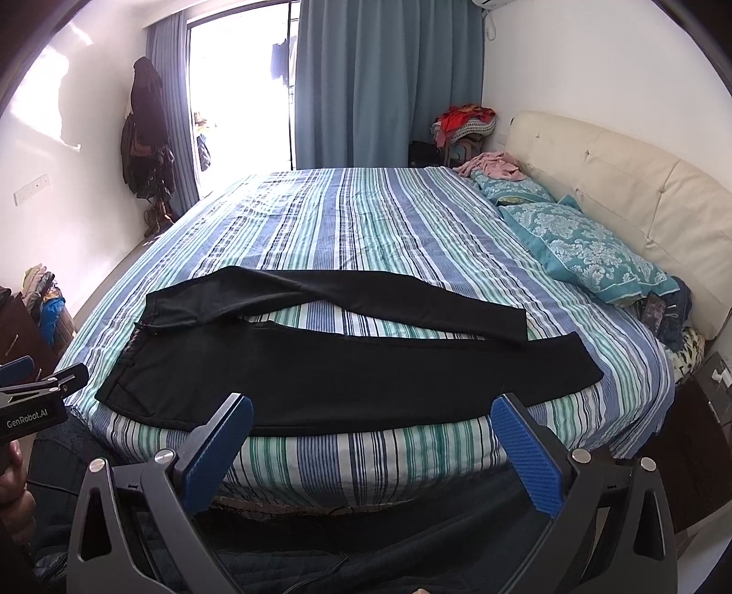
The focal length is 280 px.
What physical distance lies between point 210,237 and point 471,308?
2.827 ft

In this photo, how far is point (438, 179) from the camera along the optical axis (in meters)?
1.49

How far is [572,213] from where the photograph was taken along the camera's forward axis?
853mm

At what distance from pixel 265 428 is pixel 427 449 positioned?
0.719ft

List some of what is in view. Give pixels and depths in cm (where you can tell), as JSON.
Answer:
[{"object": "cream headboard", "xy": [641, 197]}, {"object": "pink garment", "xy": [494, 166], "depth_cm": 134.7}]

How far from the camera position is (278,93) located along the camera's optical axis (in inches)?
90.69

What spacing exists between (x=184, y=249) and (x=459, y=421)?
0.95m

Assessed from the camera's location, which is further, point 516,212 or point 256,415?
point 516,212

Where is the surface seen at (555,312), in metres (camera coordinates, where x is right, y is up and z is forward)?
(0.444, 0.006, 0.570)

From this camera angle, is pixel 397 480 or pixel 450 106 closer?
pixel 397 480

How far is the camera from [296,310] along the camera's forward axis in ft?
1.83

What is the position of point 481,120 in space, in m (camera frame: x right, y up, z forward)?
(0.956, 1.662, 1.851)

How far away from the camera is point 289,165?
2.60 metres

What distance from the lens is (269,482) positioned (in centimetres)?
31.3

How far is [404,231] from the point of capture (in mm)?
920

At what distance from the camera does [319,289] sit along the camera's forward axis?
1.941 feet

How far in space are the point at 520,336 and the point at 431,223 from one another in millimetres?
625

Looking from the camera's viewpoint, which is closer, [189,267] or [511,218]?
[189,267]
